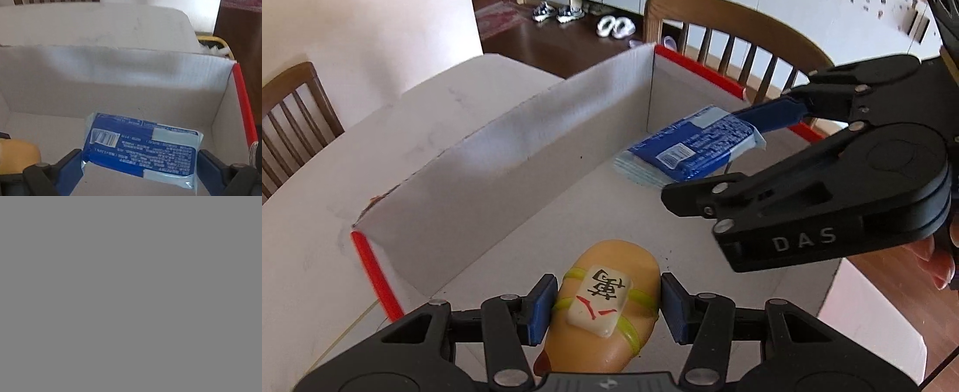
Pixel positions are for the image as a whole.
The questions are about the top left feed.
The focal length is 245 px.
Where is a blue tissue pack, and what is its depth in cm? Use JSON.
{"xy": [143, 148], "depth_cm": 14.1}
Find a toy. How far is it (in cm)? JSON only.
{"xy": [0, 156], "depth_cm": 14.9}
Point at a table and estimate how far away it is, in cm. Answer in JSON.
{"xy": [103, 26], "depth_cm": 45.8}
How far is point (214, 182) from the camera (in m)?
0.108
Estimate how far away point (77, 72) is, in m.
0.257
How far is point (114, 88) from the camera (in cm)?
27.0
